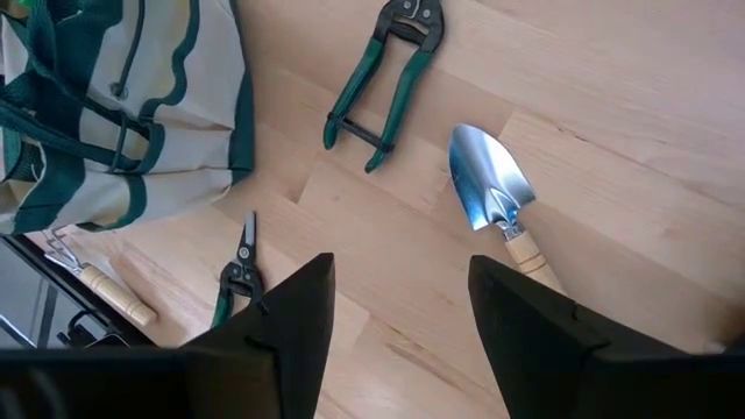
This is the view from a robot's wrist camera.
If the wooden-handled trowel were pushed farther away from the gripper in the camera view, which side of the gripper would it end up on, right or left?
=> right
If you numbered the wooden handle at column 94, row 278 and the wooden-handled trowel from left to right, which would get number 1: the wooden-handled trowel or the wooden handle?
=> the wooden handle
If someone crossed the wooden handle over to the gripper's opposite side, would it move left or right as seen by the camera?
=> right
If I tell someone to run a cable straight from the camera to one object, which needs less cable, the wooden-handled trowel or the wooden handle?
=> the wooden-handled trowel
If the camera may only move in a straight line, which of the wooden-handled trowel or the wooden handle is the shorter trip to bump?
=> the wooden-handled trowel
